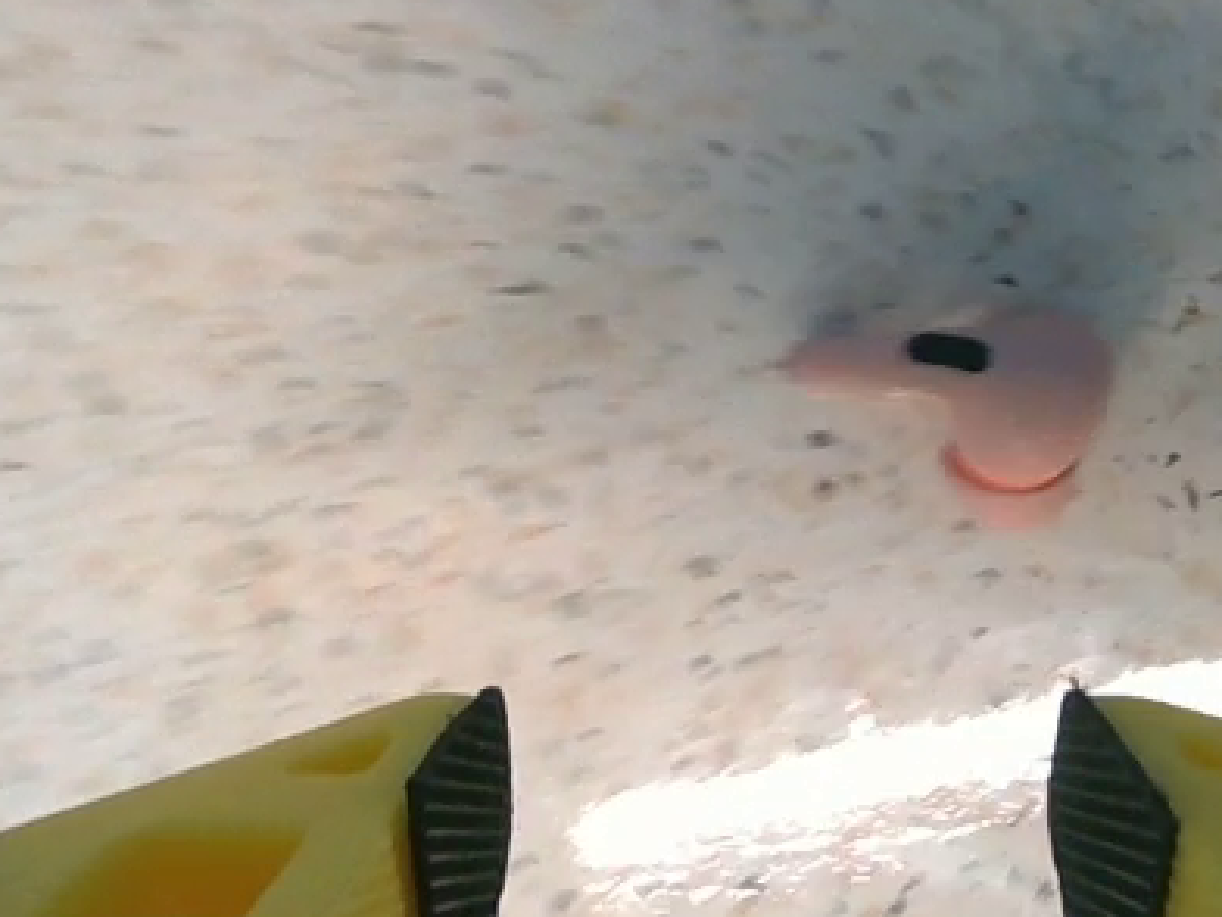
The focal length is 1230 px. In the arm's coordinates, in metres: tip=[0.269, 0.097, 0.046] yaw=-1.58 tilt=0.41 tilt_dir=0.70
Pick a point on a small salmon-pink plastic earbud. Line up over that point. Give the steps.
Small salmon-pink plastic earbud: at (1017, 382)
Where the gripper would land: (883, 565)
Gap right in the image ≈ 0.014 m
Gap up in the image ≈ 0.021 m
Image right, in the arm's axes = (cos(yaw), sin(yaw)) = (cos(-1.58), sin(-1.58)) = (-0.009, -1.000)
Image up, in the arm's axes = (-sin(yaw), cos(yaw)) = (1.000, -0.009)
Move = gap right × image right + gap up × image up = 0.014 × (-0.009, -1.000) + 0.021 × (1.000, -0.009) = (0.021, -0.014) m
New position = tip + move = (0.269, 0.097) + (0.021, -0.014) = (0.290, 0.083) m
Distance to move = √(0.021² + (-0.014)²) = 0.025 m
Lined up already (within 0.02 m)? 0.025 ≥ 0.02, so no
